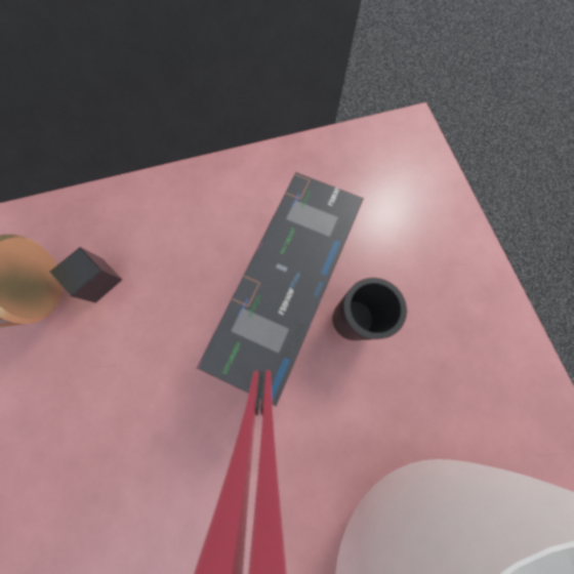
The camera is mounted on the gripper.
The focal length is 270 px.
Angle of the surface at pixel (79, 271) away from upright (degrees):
90
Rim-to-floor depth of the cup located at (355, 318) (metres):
0.069
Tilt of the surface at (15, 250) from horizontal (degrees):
90
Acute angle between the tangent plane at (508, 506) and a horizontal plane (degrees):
87
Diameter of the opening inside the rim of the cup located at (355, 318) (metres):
0.041
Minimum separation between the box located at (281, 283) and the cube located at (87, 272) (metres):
0.146
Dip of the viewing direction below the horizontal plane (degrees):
76
